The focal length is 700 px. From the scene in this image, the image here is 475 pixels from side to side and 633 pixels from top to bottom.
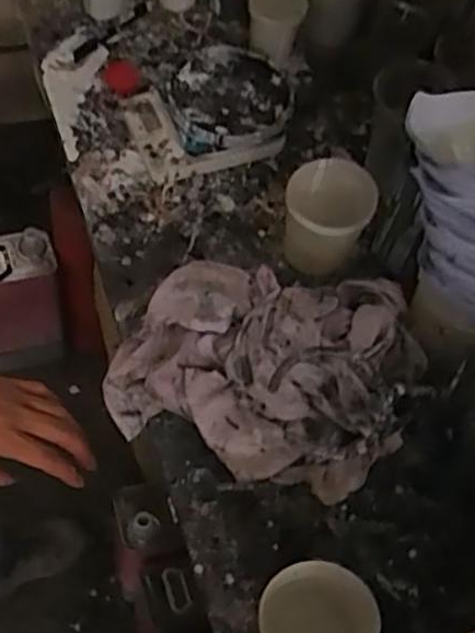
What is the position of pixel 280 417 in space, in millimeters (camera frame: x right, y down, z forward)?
(37, 93, 625)

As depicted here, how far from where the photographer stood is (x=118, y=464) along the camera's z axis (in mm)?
1369

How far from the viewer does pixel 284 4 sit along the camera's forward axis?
3.263 feet

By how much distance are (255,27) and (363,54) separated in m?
0.14

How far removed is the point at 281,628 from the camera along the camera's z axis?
52.8 cm

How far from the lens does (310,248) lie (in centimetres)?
82.8

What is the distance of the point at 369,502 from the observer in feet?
2.24

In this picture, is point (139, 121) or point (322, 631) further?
point (139, 121)

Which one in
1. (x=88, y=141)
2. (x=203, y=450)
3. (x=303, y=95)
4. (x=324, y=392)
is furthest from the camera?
(x=303, y=95)

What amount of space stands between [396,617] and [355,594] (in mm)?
112

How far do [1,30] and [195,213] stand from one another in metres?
0.98

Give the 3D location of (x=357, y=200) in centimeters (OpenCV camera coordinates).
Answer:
(12.1, -11.1, 79.7)

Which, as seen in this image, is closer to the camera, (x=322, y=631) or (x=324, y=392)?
(x=322, y=631)

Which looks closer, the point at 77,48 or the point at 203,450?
the point at 203,450

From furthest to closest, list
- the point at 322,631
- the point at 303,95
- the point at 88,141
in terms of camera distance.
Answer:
the point at 303,95, the point at 88,141, the point at 322,631

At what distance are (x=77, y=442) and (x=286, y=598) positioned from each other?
0.22 metres

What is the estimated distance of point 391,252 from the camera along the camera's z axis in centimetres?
83.7

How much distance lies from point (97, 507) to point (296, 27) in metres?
0.87

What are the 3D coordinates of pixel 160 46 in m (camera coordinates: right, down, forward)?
(-0.106, -0.332, 0.994)

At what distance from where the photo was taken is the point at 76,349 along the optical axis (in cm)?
142.4

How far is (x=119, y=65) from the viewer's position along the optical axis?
0.96 meters

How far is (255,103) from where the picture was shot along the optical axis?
917 mm

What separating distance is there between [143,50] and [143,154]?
0.551 ft
